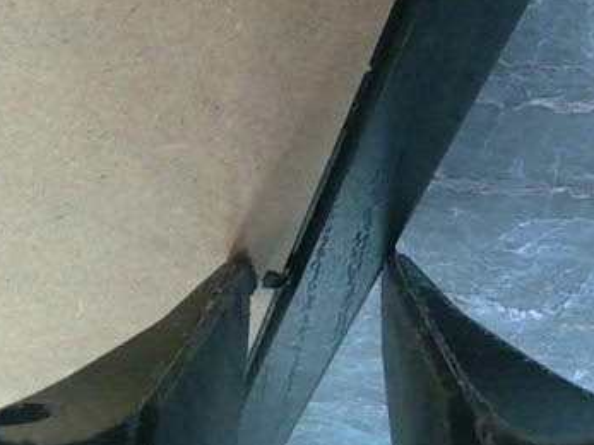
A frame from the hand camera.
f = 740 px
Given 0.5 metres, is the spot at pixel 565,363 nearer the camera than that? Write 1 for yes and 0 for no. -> 1
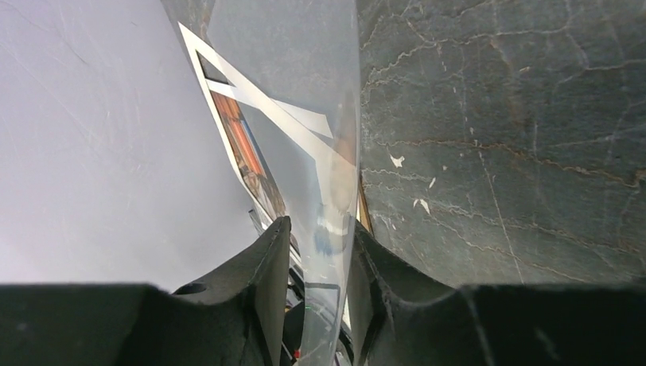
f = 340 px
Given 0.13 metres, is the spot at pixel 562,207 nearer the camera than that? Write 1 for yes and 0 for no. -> 1
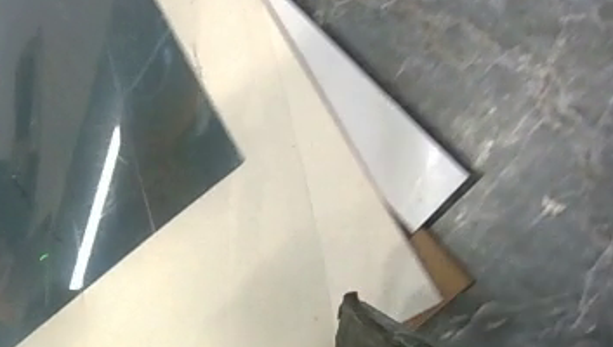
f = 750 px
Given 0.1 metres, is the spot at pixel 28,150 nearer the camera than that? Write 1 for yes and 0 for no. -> 0
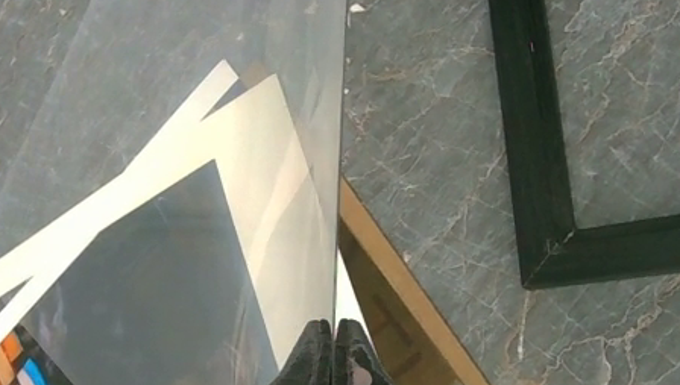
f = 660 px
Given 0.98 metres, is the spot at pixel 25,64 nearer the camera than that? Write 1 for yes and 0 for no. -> 1
